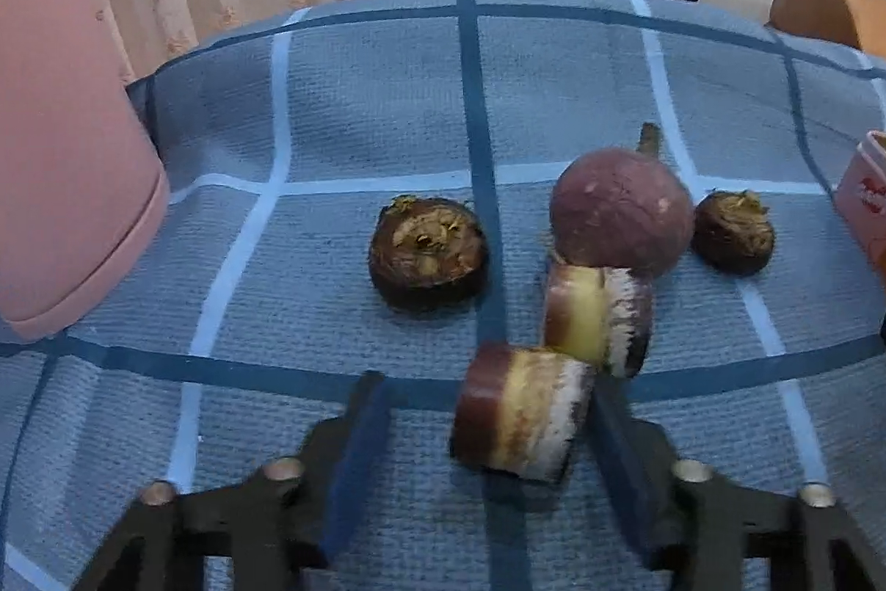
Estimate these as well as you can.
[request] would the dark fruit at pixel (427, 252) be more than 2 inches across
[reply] no
